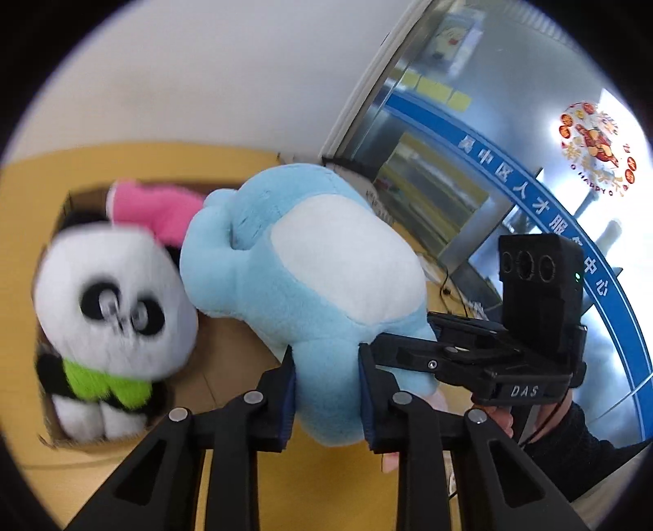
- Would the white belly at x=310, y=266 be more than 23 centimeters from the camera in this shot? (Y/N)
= N.
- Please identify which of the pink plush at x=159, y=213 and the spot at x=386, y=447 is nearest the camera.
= spot at x=386, y=447
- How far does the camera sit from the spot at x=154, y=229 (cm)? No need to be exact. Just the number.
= 24
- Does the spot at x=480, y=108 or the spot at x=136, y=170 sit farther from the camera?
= spot at x=480, y=108
